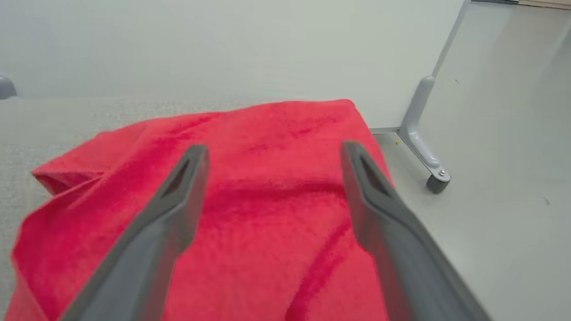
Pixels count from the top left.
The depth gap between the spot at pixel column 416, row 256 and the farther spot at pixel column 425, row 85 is 78.8 centimetres.
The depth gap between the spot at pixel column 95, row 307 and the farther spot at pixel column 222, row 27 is 57.2 centimetres.
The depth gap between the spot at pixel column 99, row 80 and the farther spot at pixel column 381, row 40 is 13.8 centimetres.
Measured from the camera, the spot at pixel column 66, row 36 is 55.7 centimetres away.
